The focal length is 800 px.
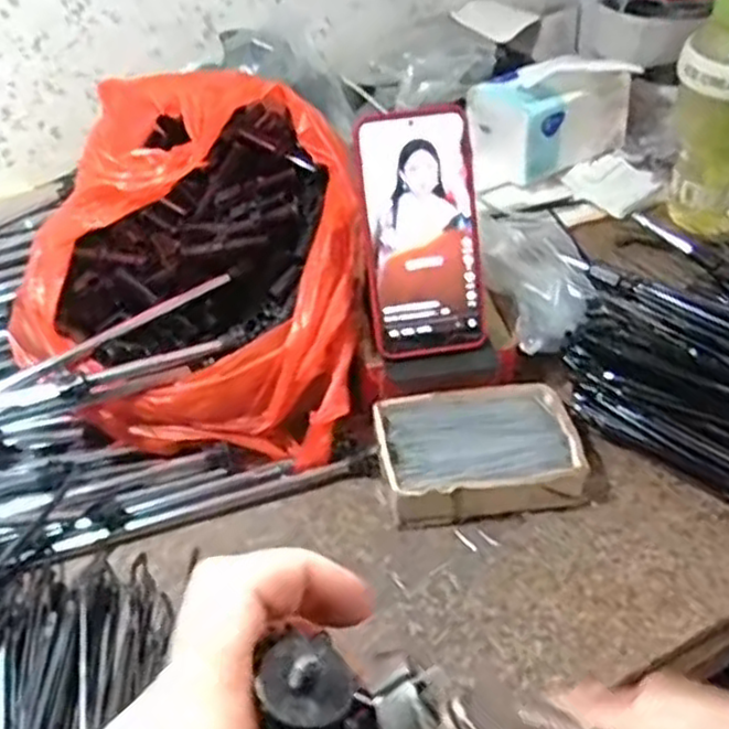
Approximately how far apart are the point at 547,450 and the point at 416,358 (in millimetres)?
111

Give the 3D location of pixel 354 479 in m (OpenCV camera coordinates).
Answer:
(-0.007, 0.081, 0.563)

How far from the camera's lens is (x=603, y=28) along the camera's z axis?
33.57 inches

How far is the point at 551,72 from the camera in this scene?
0.769 metres

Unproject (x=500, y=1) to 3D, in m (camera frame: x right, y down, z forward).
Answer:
(0.153, -0.410, 0.911)

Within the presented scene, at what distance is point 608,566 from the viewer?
0.509m

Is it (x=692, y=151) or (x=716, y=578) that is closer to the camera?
(x=716, y=578)

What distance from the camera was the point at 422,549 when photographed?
0.517 meters

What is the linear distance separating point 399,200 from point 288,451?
19.2cm

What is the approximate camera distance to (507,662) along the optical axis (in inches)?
18.11

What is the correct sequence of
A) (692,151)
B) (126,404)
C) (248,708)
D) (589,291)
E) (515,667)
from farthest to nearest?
(692,151) > (589,291) > (126,404) > (515,667) > (248,708)

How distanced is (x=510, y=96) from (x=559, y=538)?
44.5 cm

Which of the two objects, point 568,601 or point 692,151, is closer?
point 568,601

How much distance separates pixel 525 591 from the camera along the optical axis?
49.1 cm

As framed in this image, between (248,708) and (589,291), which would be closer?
(248,708)

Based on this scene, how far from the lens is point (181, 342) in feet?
1.953

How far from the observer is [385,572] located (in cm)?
50.3

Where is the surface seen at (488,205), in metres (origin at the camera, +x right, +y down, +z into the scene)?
(0.122, -0.157, 0.795)

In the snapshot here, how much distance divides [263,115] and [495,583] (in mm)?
429

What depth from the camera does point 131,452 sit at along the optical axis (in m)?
0.555

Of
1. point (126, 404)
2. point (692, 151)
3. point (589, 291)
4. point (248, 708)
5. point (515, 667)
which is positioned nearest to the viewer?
point (248, 708)

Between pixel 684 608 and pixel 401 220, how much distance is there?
303mm

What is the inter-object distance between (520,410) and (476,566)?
120 millimetres
